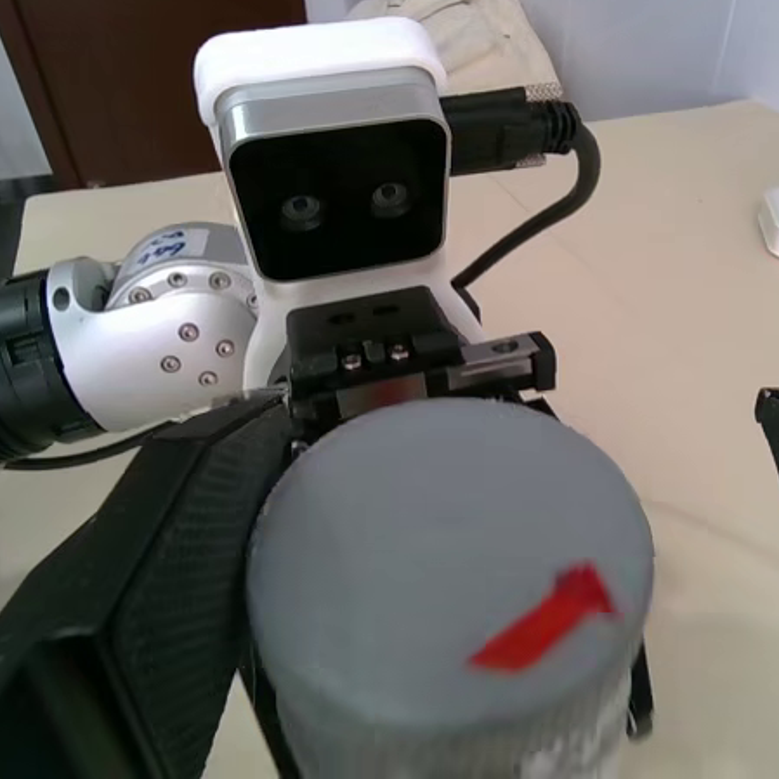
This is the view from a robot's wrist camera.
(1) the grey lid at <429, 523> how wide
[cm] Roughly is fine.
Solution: That'd be about 5 centimetres.
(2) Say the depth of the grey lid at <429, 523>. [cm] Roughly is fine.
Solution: It's roughly 8 centimetres from the lens.
